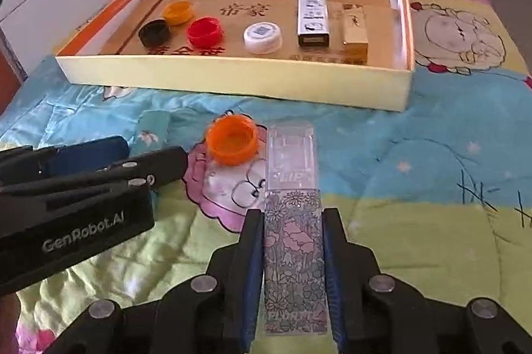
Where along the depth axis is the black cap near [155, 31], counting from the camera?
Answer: 28.7 cm
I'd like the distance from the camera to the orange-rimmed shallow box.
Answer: 19.2 cm
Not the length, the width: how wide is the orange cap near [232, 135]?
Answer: 3.2 cm
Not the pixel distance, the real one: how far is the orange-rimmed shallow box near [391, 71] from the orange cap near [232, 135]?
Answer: 10.4 cm
